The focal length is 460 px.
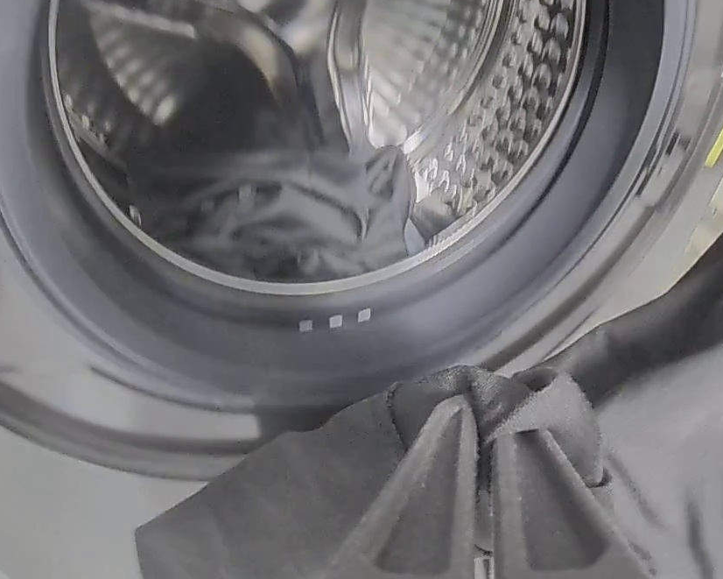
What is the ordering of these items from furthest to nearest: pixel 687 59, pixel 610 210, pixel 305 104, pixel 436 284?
pixel 305 104 > pixel 436 284 > pixel 610 210 > pixel 687 59

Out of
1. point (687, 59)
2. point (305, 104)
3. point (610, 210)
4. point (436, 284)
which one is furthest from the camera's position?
point (305, 104)

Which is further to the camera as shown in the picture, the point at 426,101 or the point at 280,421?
the point at 426,101

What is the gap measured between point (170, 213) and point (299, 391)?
18.8 cm

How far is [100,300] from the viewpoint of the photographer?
17.7cm

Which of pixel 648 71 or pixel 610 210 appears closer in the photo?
pixel 648 71

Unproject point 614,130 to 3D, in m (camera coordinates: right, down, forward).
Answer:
(0.154, -0.092, 0.235)

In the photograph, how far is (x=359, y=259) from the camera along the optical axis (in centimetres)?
35.9

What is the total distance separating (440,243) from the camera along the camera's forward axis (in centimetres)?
34.3

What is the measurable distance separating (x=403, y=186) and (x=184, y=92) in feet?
0.748

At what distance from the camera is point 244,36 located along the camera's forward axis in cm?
36.8

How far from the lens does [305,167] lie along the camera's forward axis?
0.348m

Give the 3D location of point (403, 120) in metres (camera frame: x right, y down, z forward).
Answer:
(0.044, -0.192, 0.496)

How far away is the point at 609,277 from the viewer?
0.319 meters

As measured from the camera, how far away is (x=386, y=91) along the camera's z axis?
0.465 m

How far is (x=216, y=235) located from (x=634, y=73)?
300 mm

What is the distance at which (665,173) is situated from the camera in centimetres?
25.8

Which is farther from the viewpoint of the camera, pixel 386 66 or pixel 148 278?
pixel 386 66

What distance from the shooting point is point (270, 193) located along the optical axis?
33.6 centimetres

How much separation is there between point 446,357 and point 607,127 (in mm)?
180

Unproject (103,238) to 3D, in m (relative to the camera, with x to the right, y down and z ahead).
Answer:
(-0.117, -0.017, 0.200)

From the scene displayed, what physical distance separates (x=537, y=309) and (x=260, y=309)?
0.181 meters

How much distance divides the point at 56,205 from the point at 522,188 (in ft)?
0.927
